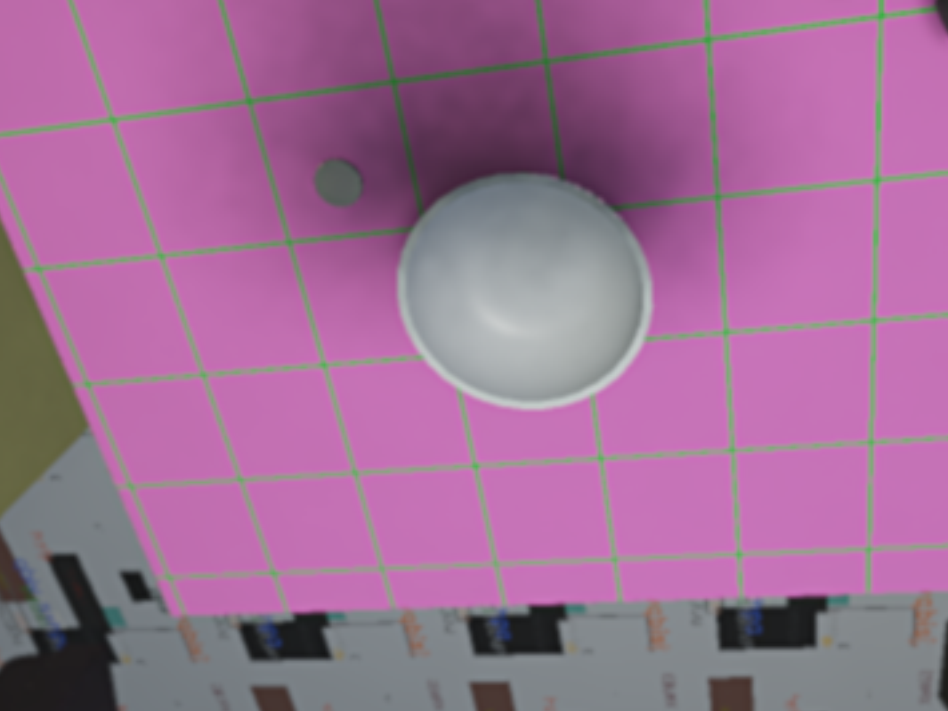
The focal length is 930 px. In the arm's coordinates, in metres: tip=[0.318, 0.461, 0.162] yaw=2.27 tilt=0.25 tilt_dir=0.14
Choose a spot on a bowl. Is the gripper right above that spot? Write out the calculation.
Bowl: at (524, 290)
Where the gripper would land: (607, 146)
Offset right in the picture ≈ -0.031 m
Offset up in the picture ≈ -0.056 m
Picture right, in the arm's axes = (cos(yaw), sin(yaw)) = (cos(2.27), sin(2.27)) = (-0.644, 0.765)
Picture up, in the arm's axes = (-sin(yaw), cos(yaw)) = (-0.765, -0.644)
Move = offset right × picture right + offset up × picture up = -0.031 × (-0.644, 0.765) + (-0.056) × (-0.765, -0.644) = (0.063, 0.012) m
Target = tip + move = (0.318, 0.461) + (0.063, 0.012) = (0.381, 0.473) m
Distance to move = √(0.063² + 0.012²) = 0.064 m
Lined up (within 0.02 m)? 0.064 ≥ 0.02, so no
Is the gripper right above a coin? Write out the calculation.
Coin: at (337, 183)
Where the gripper would land: (607, 146)
Offset right in the picture ≈ -0.102 m
Offset up in the picture ≈ -0.015 m
Picture right, in the arm's axes = (cos(yaw), sin(yaw)) = (cos(2.27), sin(2.27)) = (-0.644, 0.765)
Picture up, in the arm's axes = (-sin(yaw), cos(yaw)) = (-0.765, -0.644)
Move = offset right × picture right + offset up × picture up = -0.102 × (-0.644, 0.765) + (-0.015) × (-0.765, -0.644) = (0.077, -0.068) m
Target = tip + move = (0.318, 0.461) + (0.077, -0.068) = (0.395, 0.393) m
Distance to move = √(0.077² + (-0.068)²) = 0.103 m
Lined up (within 0.02 m)? 0.103 ≥ 0.02, so no
